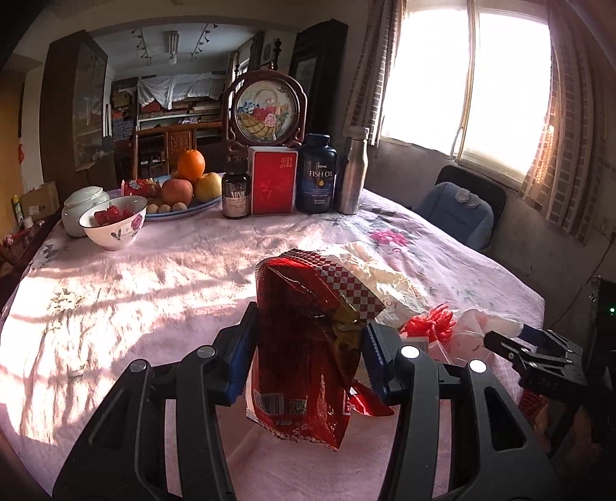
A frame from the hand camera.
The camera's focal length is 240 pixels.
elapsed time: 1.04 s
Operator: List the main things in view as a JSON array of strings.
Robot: ["table with a pink floral cloth", "red foil bag", "patterned bowl", "plate of fruit", "white lidded pot", "small dark bottle", "red box", "dark fish oil bottle", "metal flask", "round framed floral picture", "crumpled translucent bag", "chair", "window", "curtains", "cabinet", "robot grippers"]
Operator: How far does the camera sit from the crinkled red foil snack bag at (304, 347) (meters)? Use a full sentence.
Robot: By my estimate, the crinkled red foil snack bag at (304, 347) is 0.099 meters from the camera.
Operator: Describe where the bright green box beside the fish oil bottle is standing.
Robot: The box is red, not green; it stands left of the bottle.
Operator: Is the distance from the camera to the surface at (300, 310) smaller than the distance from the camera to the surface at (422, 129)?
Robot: yes
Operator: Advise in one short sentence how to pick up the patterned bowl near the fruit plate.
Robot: Grip it gently by the rim and keep it level so the red contents don't spill.
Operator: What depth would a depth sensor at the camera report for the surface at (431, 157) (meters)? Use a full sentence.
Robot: From the lens, the surface at (431, 157) is about 1.174 meters away.
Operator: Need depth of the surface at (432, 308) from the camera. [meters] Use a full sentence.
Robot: From where the picture was taken, the surface at (432, 308) is about 0.294 meters away.
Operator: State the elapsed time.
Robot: The elapsed time is 1.04 s.
